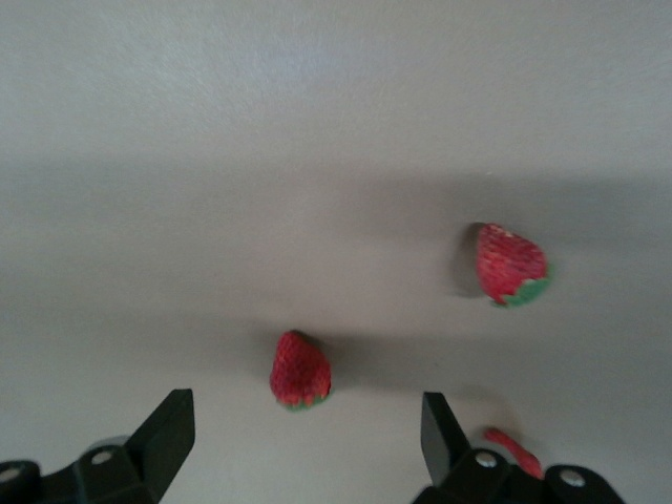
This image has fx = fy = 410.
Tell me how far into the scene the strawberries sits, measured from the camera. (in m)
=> Approximately 0.202 meters
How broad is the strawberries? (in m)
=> Approximately 0.030 meters
